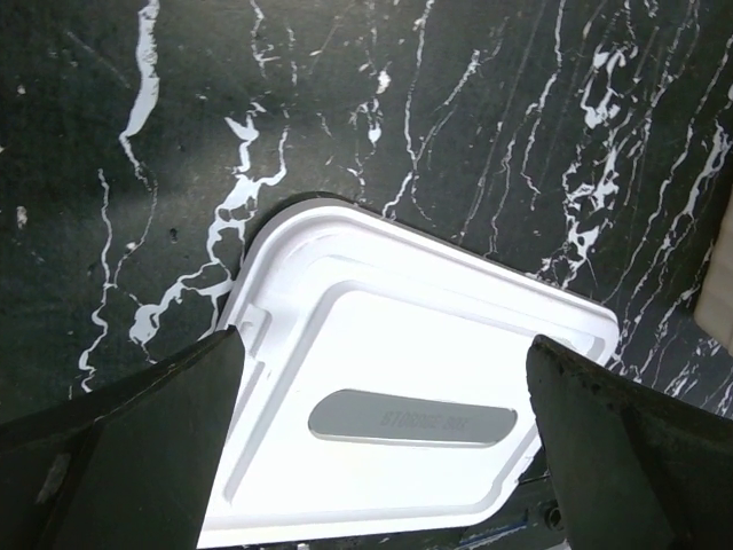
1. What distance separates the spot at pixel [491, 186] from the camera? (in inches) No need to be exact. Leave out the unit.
10
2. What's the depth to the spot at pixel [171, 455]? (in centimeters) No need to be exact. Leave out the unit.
10
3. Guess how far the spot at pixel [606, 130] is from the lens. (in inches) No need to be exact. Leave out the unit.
11
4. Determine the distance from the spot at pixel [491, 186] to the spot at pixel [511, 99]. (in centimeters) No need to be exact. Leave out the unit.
4
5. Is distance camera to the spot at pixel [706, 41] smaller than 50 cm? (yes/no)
yes
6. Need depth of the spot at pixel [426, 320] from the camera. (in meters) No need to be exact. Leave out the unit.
0.27
